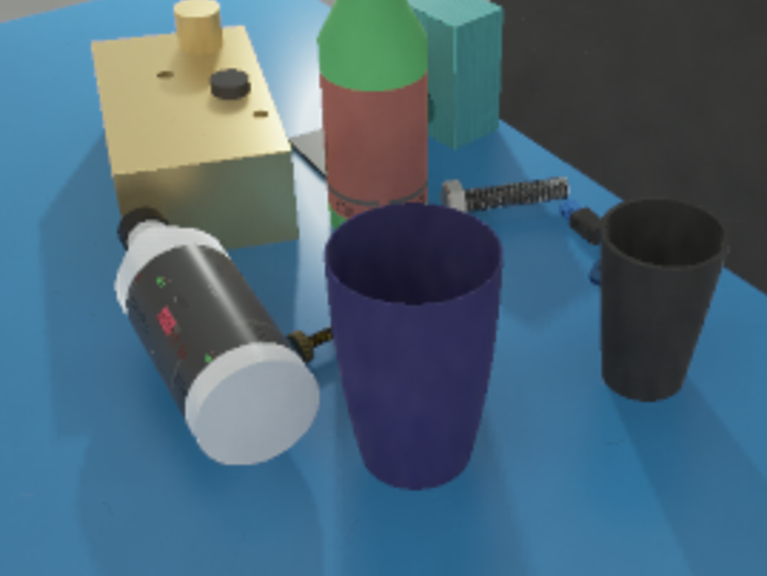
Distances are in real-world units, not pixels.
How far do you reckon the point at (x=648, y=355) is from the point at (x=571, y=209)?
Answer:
roughly 18.4 centimeters
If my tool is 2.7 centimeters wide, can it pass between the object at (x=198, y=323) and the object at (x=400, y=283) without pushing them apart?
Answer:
no
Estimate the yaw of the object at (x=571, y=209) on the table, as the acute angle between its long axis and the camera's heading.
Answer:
roughly 27 degrees
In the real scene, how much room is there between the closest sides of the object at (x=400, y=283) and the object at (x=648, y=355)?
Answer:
roughly 6.8 centimeters
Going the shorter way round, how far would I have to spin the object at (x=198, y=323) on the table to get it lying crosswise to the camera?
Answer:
roughly 64 degrees
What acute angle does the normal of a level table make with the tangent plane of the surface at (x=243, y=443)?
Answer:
roughly 0 degrees
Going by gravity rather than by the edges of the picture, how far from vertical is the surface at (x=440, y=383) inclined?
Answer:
roughly 4 degrees
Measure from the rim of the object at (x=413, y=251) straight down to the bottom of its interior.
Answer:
roughly 12.0 centimeters
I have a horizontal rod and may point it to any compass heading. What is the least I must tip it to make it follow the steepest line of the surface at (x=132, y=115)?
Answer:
roughly 0 degrees
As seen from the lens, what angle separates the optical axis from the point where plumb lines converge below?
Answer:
roughly 53 degrees
